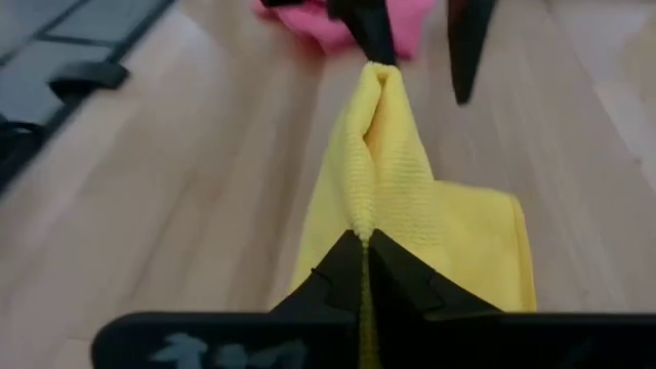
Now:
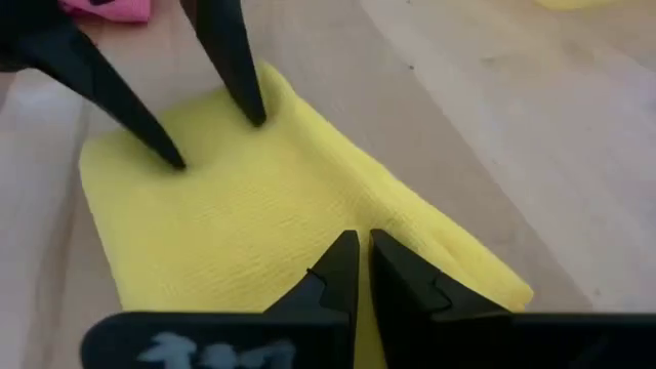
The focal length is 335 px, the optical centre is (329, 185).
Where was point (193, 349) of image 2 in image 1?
on the gripper
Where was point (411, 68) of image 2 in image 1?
[638, 162]
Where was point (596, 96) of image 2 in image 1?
out of view
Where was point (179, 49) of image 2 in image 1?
[436, 87]
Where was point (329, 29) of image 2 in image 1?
[561, 104]
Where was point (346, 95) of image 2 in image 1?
[574, 169]
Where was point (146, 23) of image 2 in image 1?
[409, 58]
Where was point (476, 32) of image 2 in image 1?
out of view
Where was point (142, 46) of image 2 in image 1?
[407, 76]
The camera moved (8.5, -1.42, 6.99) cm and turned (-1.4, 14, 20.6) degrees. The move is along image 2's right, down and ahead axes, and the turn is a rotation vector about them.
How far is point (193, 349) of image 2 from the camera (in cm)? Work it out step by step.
Same point in image 1: it moves with the camera, so can't triangulate
Depth ≈ 3.5 cm
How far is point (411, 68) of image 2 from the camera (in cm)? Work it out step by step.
Same point in image 1: (638, 162)
Lens distortion: small
Without the rotation = (638, 162) rotated by (1.4, -14, -20.6) degrees = (491, 80)
Parallax in x = 491 - 411 = 80 px
Pixels from centre = 491 - 329 = 162 px
Depth = (focal length · move right - pixels from centre · move ahead) / parallax = (335 · 8.5 - 162 · 6.99) / 80 = (2847.5 - 1132.38) / 80 = 1715.12 / 80 = 21.4 cm
